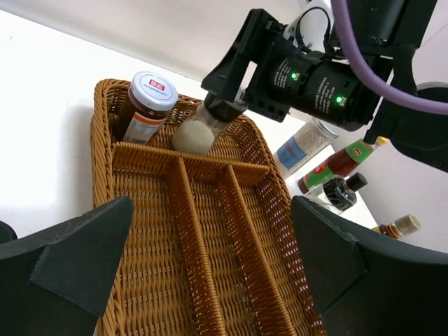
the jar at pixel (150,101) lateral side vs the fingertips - left
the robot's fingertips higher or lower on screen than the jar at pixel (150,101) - lower
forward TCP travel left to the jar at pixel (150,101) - 19.8cm
